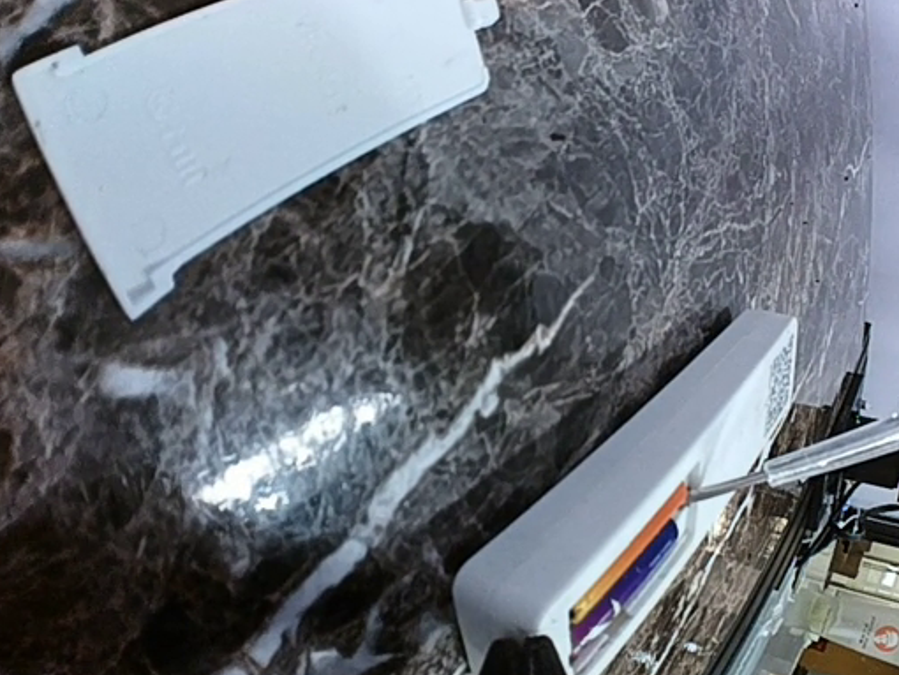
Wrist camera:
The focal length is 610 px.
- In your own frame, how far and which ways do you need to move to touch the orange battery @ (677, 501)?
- right: 3.4 cm, up: 0.5 cm and forward: 3.6 cm
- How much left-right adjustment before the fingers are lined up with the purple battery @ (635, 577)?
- right: 2.3 cm
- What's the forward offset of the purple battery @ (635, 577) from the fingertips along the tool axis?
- about 2.2 cm
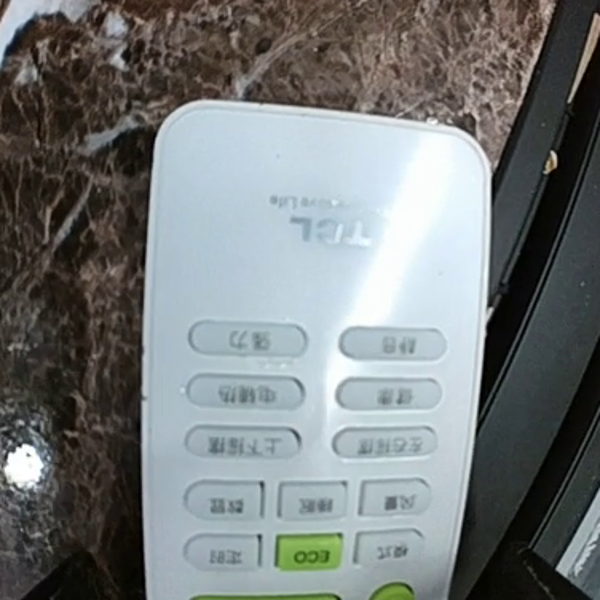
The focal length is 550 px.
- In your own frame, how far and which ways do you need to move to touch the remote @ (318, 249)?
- right: 0.2 cm, up: 6.0 cm and forward: 1.4 cm
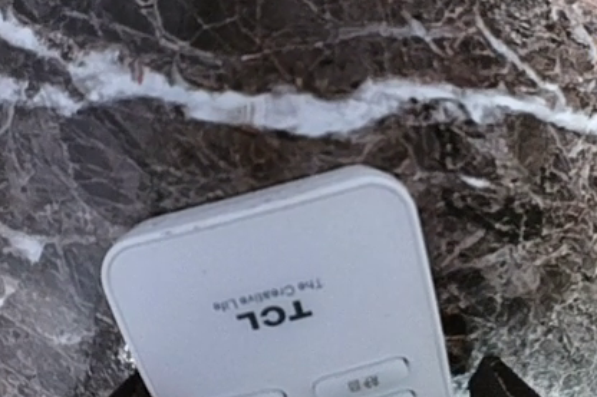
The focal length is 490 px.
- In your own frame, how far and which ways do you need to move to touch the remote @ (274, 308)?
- left: 0.8 cm, up: 2.8 cm and back: 0.4 cm
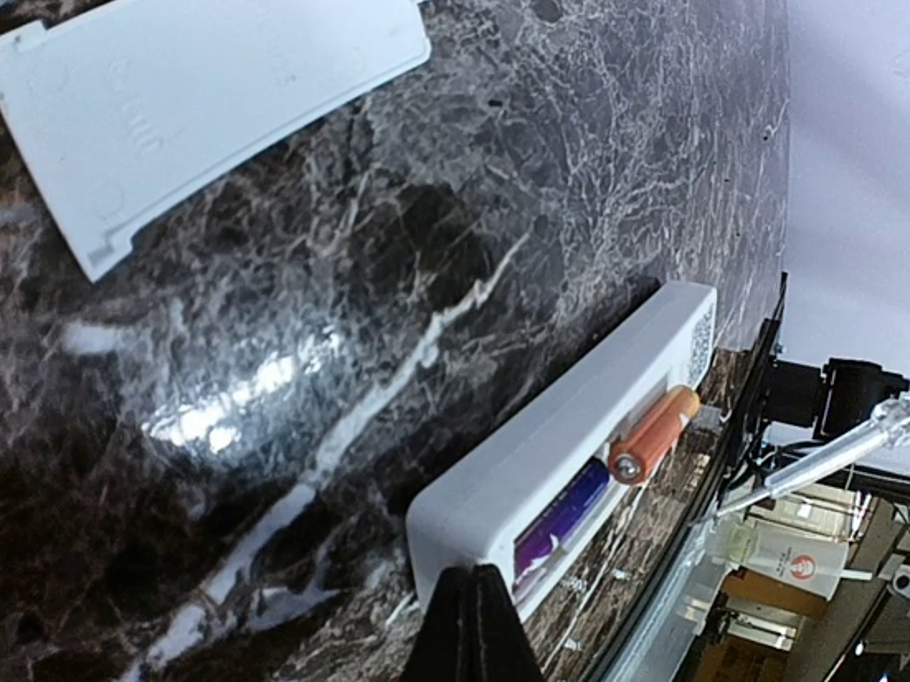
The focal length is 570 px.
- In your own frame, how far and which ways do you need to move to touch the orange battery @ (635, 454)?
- right: 3.7 cm, up: 0.3 cm and forward: 3.3 cm
